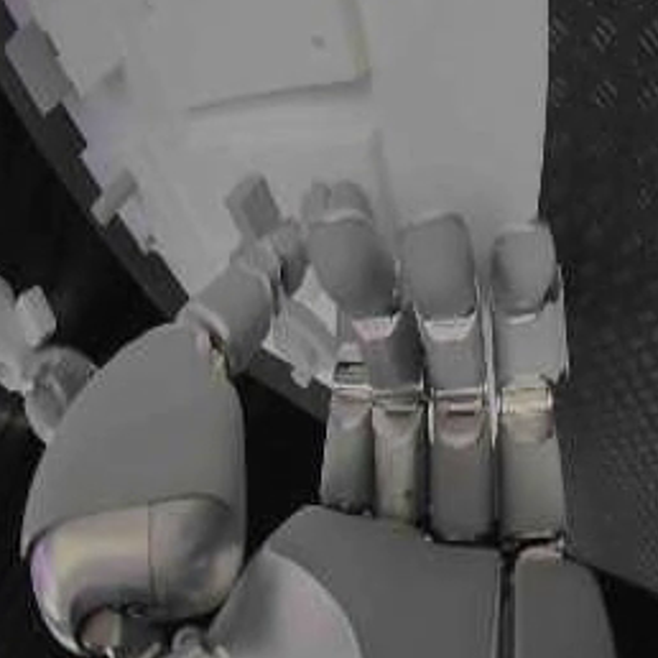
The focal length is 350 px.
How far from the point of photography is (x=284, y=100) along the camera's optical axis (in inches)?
4.64

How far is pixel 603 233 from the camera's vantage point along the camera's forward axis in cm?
8.5

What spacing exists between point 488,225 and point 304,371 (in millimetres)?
177

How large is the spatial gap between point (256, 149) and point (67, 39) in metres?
0.17

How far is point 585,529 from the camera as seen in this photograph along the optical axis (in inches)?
8.63

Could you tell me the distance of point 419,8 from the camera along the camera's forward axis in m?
0.07

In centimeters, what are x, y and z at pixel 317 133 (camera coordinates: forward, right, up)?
(11.2, -0.4, 5.4)

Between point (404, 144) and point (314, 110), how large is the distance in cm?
3.4

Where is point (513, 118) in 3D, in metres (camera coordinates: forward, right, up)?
(0.081, 0.051, 0.045)

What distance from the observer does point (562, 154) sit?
0.08 meters

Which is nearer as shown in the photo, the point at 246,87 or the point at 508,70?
the point at 508,70

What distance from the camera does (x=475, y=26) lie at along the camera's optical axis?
0.228 ft

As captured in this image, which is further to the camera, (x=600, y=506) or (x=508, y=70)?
(x=600, y=506)

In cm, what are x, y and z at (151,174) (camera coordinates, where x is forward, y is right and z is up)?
(21.2, -12.2, 8.5)

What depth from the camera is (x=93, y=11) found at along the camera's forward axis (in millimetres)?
129

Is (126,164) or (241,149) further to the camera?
(126,164)

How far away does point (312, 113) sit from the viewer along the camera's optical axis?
11.6 cm

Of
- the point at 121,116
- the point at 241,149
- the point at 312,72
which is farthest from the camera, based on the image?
the point at 121,116

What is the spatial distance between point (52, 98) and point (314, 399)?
13.68 inches

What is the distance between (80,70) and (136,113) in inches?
1.93

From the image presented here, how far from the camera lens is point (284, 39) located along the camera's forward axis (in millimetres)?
90

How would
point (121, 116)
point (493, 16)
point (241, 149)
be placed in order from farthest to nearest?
point (121, 116), point (241, 149), point (493, 16)

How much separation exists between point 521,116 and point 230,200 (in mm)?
112
